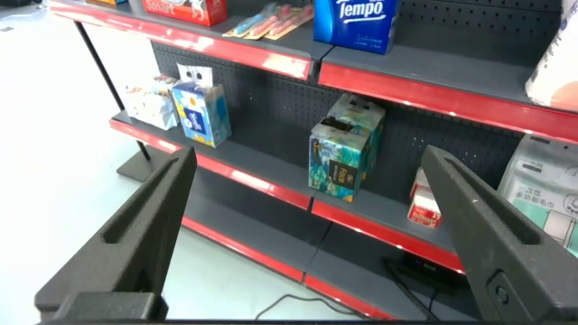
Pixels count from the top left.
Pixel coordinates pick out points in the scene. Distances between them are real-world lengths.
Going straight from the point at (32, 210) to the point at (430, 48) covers 171.2 centimeters.
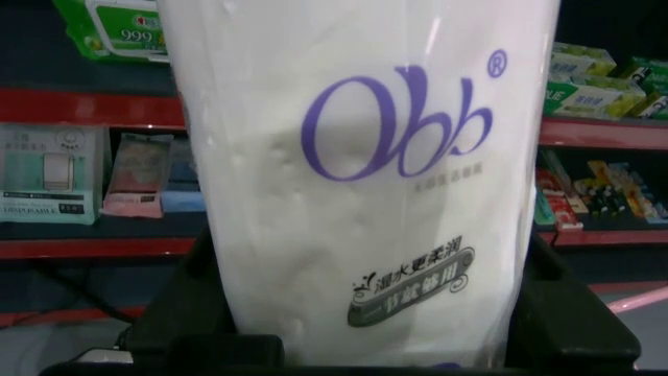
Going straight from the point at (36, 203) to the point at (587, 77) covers 99.0 centimeters.
